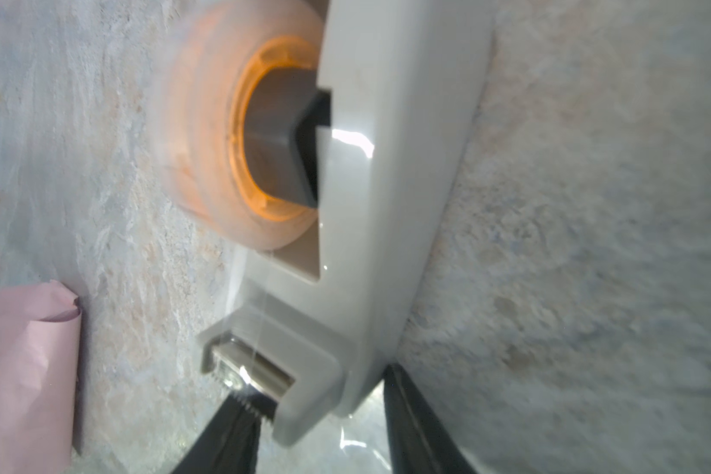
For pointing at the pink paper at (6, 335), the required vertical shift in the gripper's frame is down.
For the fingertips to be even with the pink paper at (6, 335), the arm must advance 8.3 cm.
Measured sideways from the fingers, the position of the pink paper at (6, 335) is 21.6 cm left.
